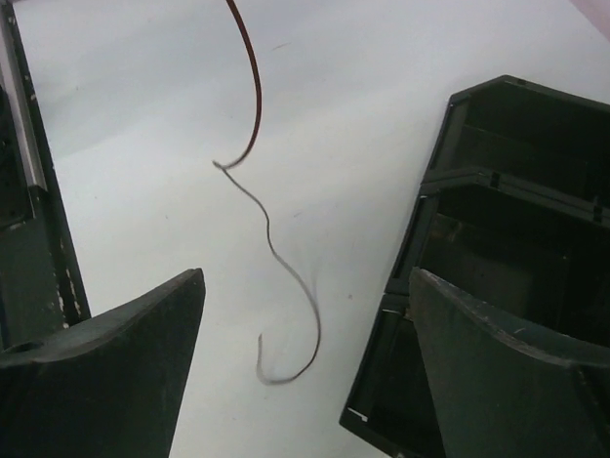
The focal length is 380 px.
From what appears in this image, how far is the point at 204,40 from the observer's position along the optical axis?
511 mm

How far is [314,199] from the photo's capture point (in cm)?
42.3

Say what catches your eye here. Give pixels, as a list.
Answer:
- wavy wire [274, 253]

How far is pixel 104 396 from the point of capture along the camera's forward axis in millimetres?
78

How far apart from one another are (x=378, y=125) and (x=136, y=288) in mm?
327

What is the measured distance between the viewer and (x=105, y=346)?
0.258 feet

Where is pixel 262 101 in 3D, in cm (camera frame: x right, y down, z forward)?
(-5.3, -15.8, 47.3)

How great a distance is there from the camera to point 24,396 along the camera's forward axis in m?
0.056

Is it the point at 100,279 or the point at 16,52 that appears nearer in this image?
the point at 100,279

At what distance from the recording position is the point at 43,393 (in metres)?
0.060

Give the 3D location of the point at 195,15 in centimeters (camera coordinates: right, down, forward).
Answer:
(-15.1, -29.6, 52.8)

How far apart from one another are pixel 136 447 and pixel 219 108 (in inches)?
17.09

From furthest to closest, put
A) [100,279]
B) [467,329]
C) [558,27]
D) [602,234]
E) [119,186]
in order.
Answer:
[558,27] > [119,186] > [100,279] > [602,234] > [467,329]

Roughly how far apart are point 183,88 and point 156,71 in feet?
0.157

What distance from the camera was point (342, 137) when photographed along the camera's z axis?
45.0 cm

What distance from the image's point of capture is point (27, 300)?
1.286 ft

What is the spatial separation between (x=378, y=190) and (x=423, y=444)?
9.81 inches

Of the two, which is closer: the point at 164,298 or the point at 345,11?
the point at 164,298
